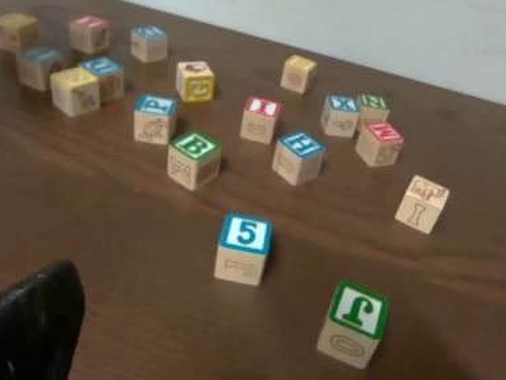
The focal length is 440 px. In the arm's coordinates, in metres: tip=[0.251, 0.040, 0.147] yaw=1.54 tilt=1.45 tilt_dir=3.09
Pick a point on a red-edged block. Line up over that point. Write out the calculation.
Red-edged block: at (261, 111)
Where the gripper would land: below the image
Offset right in the image ≈ -0.009 m
Offset up in the image ≈ 0.288 m
Image right, in the arm's axes = (cos(yaw), sin(yaw)) = (cos(1.54), sin(1.54)) = (0.031, 1.000)
Image up, in the arm's axes = (-sin(yaw), cos(yaw)) = (-1.000, 0.031)
Move = offset right × image right + offset up × image up = -0.009 × (0.031, 1.000) + 0.288 × (-1.000, 0.031) = (-0.288, 0.000) m
Goal = tip + move = (0.251, 0.040) + (-0.288, 0.000) = (-0.037, 0.040) m
Length of the move = √((-0.288)² + 0.000²) = 0.288 m
Lined up to begin with (within 0.02 m)? 0.288 ≥ 0.02, so no
